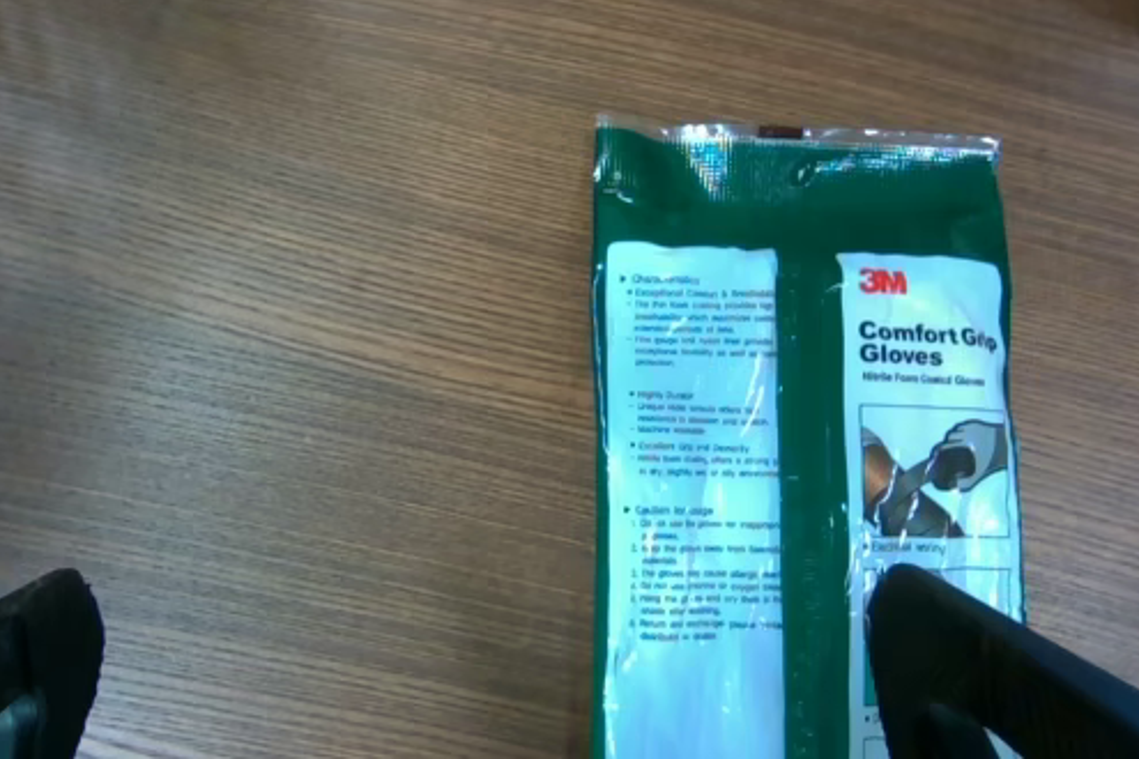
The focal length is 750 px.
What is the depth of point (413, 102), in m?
0.244
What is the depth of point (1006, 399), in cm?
23.2
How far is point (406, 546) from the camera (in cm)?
22.7
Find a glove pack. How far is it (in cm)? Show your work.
Position in the image: (799, 461)
Opposite edges: (597, 438), (1015, 438)
Size in the image = 1015 - 597 = 418 px
Actual size ≈ 13.0 cm
Distance from the camera = focal length × actual size / size in the image = 750 × 13.0 / 418 = 23.3 cm
